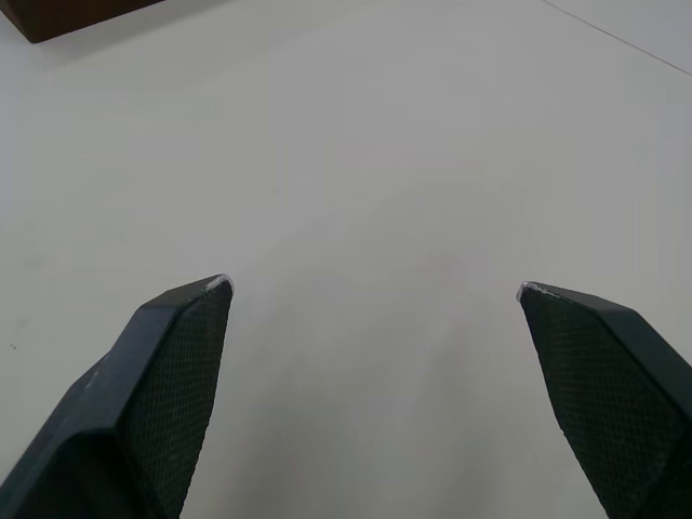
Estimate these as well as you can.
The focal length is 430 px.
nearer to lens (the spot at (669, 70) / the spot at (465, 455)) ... the spot at (465, 455)
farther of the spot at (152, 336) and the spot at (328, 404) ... the spot at (328, 404)
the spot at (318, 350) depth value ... 4.9 inches
